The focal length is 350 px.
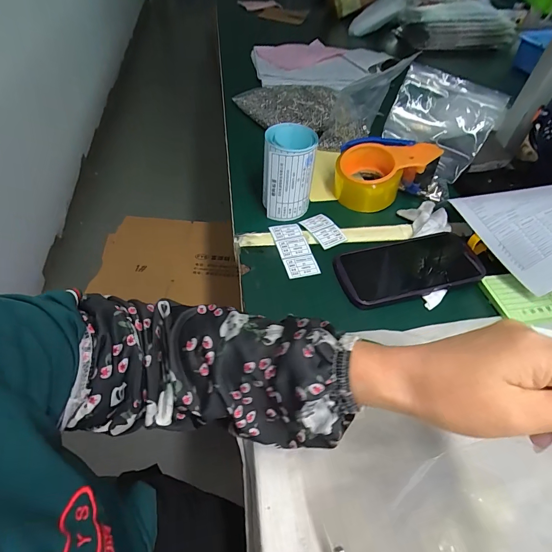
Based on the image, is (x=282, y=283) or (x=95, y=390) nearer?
(x=95, y=390)

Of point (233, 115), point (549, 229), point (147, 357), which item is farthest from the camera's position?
point (233, 115)

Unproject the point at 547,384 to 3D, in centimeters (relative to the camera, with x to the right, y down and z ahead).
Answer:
(13.2, 5.3, 16.8)

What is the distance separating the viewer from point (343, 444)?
0.299m

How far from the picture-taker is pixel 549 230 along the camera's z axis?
37.4 cm

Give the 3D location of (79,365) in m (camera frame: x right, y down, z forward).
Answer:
(-0.118, 0.054, 0.208)

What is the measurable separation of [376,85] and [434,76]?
9.2 cm

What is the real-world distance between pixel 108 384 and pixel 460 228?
1.564 feet

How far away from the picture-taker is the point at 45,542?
160 mm

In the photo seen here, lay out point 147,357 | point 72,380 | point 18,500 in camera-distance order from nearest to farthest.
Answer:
point 18,500 < point 72,380 < point 147,357

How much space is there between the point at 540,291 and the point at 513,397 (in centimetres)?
28.9

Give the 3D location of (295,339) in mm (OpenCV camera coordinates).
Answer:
(12, 40, 216)

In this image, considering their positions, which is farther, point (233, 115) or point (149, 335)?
point (233, 115)

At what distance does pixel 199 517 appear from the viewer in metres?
0.385

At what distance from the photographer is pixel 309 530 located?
258 millimetres

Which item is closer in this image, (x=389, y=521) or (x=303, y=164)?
(x=389, y=521)

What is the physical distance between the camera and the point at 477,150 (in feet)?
1.721

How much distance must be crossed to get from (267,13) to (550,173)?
127.3 cm

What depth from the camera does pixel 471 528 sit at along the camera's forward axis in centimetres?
26.6

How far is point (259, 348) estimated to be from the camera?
23.0 centimetres

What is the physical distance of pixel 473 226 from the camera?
433 millimetres

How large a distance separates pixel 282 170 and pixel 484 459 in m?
0.354

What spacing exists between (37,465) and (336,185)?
0.465 m
